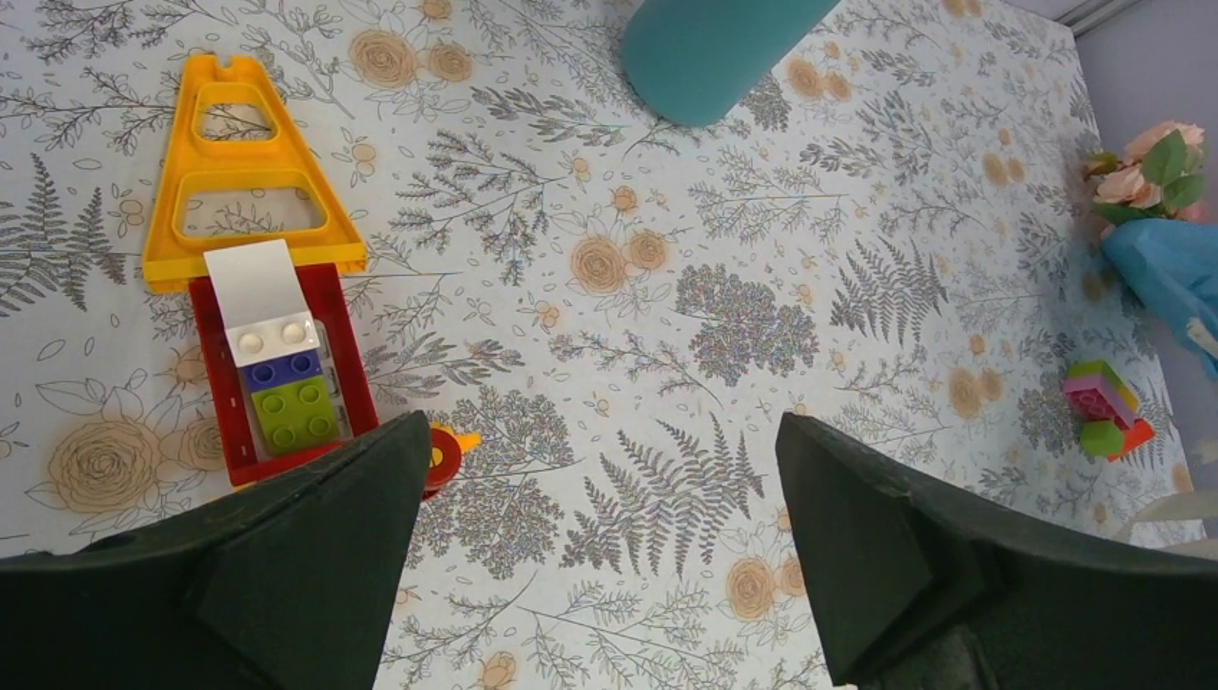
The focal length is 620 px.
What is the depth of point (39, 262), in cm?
28.0
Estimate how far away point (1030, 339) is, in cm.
61.3
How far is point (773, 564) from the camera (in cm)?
42.3
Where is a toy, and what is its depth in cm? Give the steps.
Position in the image: (1098, 391)
Edges: (1079, 364), (1125, 453)
Size in the image = √((1125 − 1079)² + (453 − 364)²) = 100 px
True size ≈ 9.6 cm
Depth = focal length × true size ÷ size in the image = 620 × 9.6 ÷ 100 = 59.5 cm
